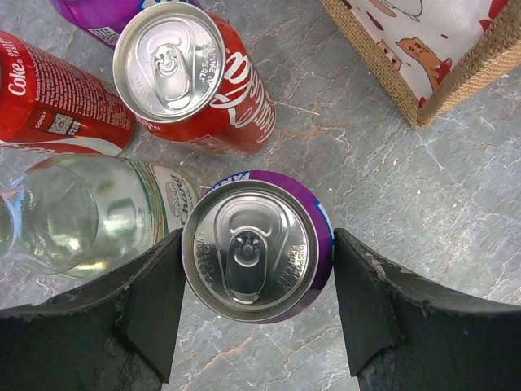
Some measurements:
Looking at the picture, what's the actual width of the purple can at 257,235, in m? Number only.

0.060

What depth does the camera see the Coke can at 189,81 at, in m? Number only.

0.139

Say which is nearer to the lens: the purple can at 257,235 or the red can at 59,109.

purple can

